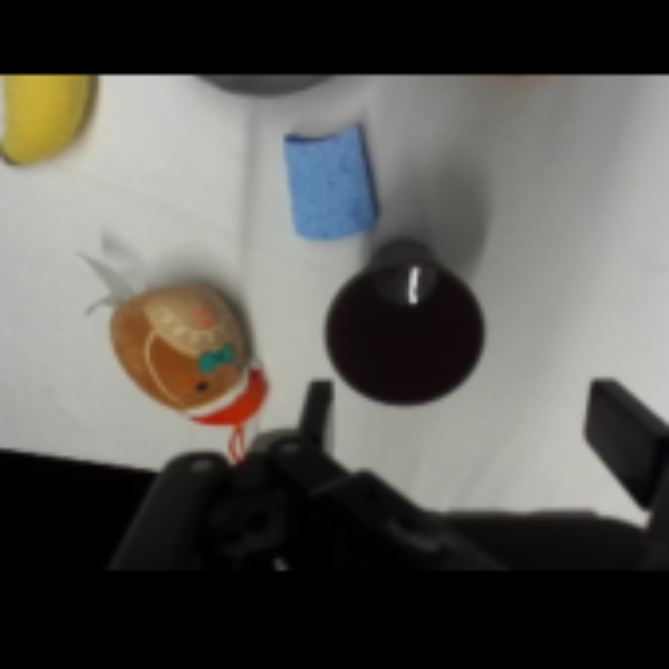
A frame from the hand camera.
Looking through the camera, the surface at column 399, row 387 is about 11.8 in away.
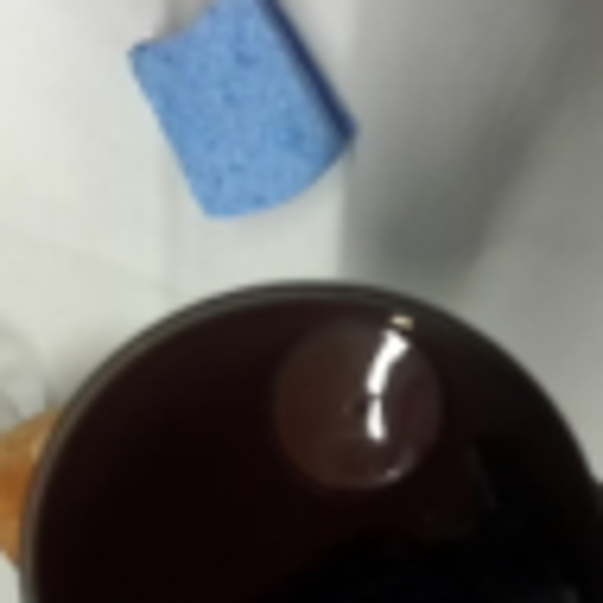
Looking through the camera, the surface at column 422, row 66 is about 12.3 in away.
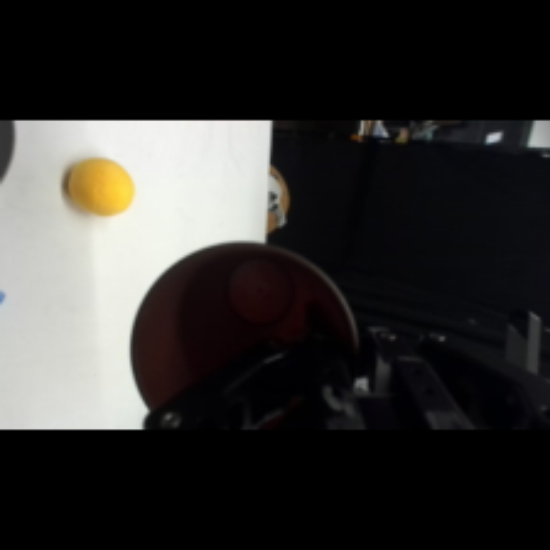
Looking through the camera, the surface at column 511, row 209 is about 47.5 in away.
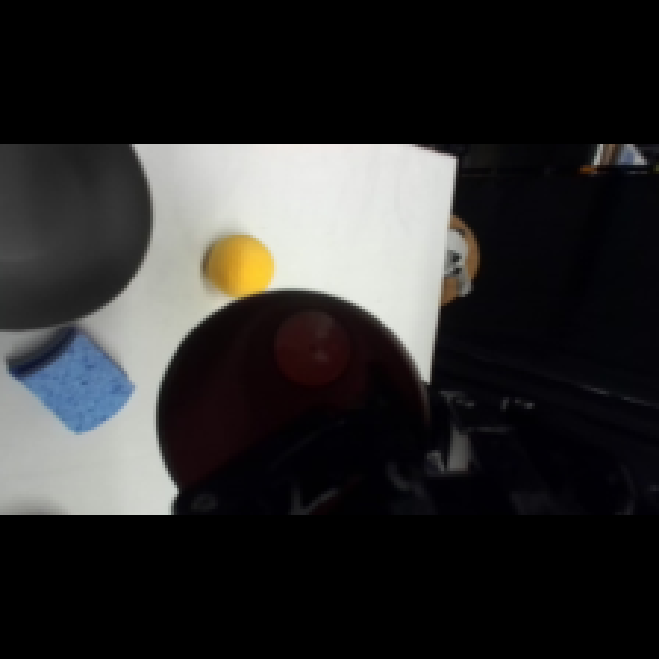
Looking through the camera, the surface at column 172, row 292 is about 14.3 in away.
